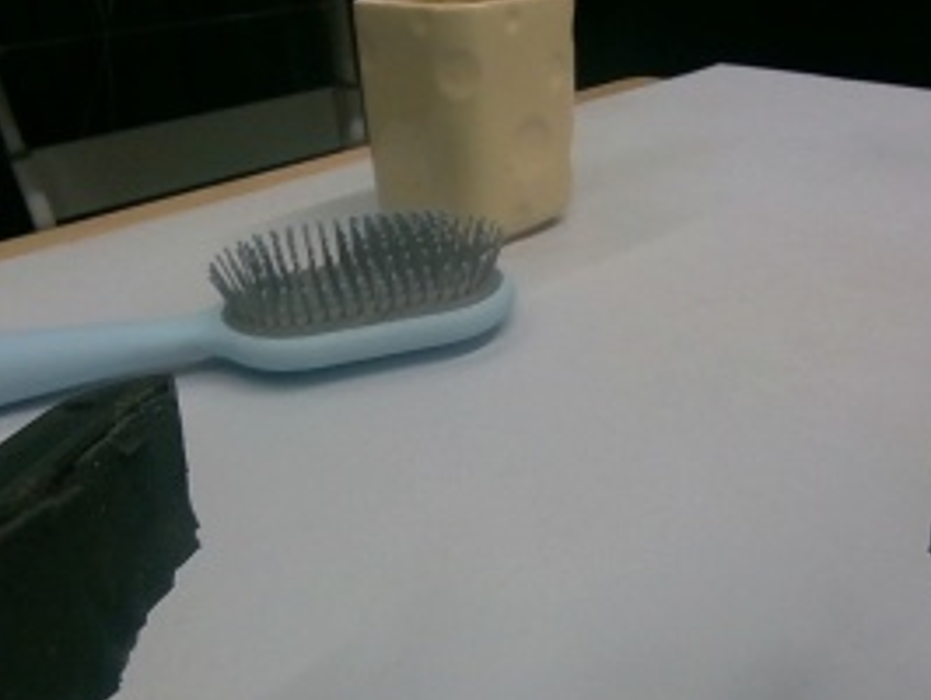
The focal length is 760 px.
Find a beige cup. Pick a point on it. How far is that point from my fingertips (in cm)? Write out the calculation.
Where the fingertips would meet: at (555, 429), depth ~ 11.4 cm
Beige cup: at (467, 40), depth ~ 31.8 cm
Ahead = object depth - fingertip depth = 31.8 - 11.4 = 20.4 cm
Right of the fingertips ~ -1.9 cm
Down from the fingertips ~ -15.0 cm
Straight-line distance = sqrt(ahead**2 + right**2 + down**2) = sqrt(20.4**2 + (-1.9)**2 + (-15.0)**2) = 25.4 cm
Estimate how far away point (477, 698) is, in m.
0.17
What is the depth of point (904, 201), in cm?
40.6
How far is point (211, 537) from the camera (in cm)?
21.5
